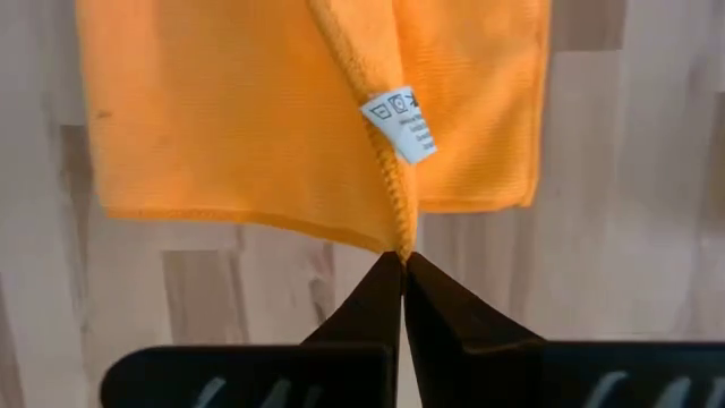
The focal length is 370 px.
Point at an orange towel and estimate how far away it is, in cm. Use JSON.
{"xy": [235, 139], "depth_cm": 16.2}
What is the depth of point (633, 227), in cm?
17.7
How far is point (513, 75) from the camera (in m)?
0.160
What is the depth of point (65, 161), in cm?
17.8
